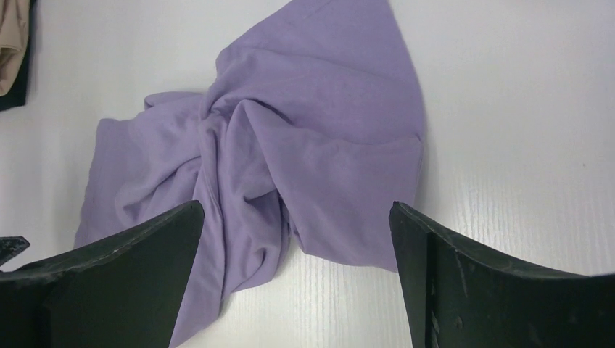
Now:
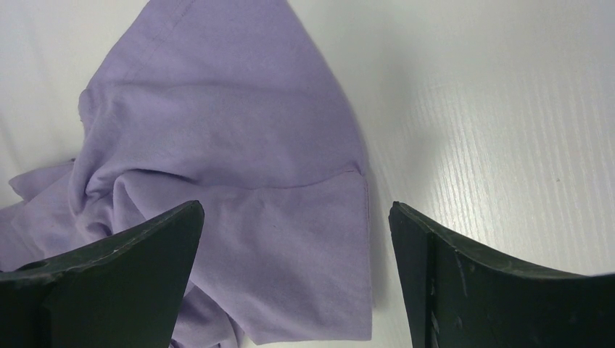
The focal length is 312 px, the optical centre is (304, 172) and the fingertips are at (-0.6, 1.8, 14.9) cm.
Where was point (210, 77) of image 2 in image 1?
[322, 54]
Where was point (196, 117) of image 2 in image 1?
[308, 75]
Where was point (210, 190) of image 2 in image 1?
[302, 130]
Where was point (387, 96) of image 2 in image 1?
[452, 88]
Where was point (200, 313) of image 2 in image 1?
[268, 215]
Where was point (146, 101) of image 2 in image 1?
[272, 60]
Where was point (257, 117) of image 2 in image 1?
[352, 85]
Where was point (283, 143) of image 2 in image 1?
[365, 110]
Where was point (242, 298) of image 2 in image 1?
[310, 204]
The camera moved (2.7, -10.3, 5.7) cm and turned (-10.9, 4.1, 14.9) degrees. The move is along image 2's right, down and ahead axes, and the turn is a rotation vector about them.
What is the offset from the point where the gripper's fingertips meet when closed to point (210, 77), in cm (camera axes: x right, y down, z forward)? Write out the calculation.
Same point in image 1: (322, 54)
Lens distortion: small
Corrected for the turn = (322, 54) rotated by (10.9, -4.1, -14.9) degrees = (258, -17)
Parallax in y = -17 - 77 = -94 px
Pixels from centre = -17 - 172 = -189 px
Depth = (focal length * move down - pixels from centre * move ahead) / parallax = (312 * (-10.3) - (-189) * 5.7) / (-94) = (-3213.6 - (-1077.3)) / (-94) = -2136.3 / (-94) = 22.7 cm
Right of the camera = (x - centre x) * depth / focal length = (210 - 304) * 22.7 / 312 = -6.8 cm
Down from the camera = (y - centre y) * depth / focal length = (77 - 172) * 22.7 / 312 = -6.9 cm
Offset = (right, down, depth) - fingertips = (-6.8, -6.9, 22.7) - (-0.6, 1.8, 14.9) = (-6.2, -8.7, 7.8) cm
If I closed now, would that point be between the fingertips? no
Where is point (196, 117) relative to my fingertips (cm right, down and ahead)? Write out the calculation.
Same point in image 1: (308, 75)
Lens distortion: small
Corrected for the turn = (308, 75) rotated by (10.9, -4.1, -14.9) degrees = (250, 10)
Parallax in y = 10 - 117 = -107 px
Pixels from centre = 10 - 172 = -162 px
Depth = (focal length * move down - pixels from centre * move ahead) / parallax = (312 * (-10.3) - (-162) * 5.7) / (-107) = (-3213.6 - (-923.4)) / (-107) = -2290.2 / (-107) = 21.4 cm
Right of the camera = (x - centre x) * depth / focal length = (196 - 304) * 21.4 / 312 = -7.4 cm
Down from the camera = (y - centre y) * depth / focal length = (117 - 172) * 21.4 / 312 = -3.8 cm
Offset = (right, down, depth) - fingertips = (-7.4, -3.8, 21.4) - (-0.6, 1.8, 14.9) = (-6.8, -5.6, 6.5) cm
If I closed now, would that point be between the fingertips? no
